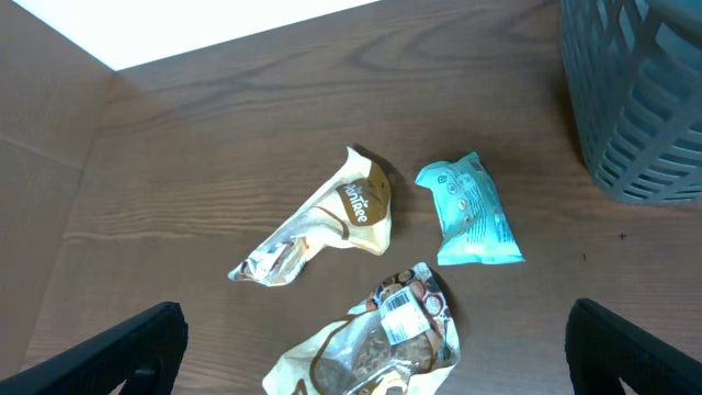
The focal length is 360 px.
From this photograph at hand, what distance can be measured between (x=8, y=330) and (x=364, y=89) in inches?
25.11

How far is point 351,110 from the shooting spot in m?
0.48

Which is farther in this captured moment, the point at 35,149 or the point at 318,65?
the point at 35,149

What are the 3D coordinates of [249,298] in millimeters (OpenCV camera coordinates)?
(-130, 126, 442)

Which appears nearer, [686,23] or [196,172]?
[686,23]

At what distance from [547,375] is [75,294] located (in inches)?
25.71

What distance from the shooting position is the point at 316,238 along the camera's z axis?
1.281ft

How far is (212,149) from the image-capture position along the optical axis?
54.7 centimetres

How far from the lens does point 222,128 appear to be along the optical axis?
55.5 cm

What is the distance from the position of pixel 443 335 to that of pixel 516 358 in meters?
0.07

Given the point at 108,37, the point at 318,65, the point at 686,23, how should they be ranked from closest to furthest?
the point at 686,23, the point at 318,65, the point at 108,37

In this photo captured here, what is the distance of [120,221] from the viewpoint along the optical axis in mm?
569

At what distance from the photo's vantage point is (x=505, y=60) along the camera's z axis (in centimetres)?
42.7

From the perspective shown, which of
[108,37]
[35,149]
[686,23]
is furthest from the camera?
[108,37]

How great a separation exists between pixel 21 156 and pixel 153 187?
0.21 meters

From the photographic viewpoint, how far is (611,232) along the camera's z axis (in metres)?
0.33

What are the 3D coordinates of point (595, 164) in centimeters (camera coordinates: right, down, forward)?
(21.2, -3.0, 31.1)

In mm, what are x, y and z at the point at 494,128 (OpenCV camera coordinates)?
(159, -78, 404)

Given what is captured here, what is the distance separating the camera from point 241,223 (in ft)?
1.58

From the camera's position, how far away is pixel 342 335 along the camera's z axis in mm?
379

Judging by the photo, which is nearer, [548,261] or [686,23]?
[686,23]

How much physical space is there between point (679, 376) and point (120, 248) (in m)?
0.65

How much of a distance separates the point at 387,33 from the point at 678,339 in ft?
1.52
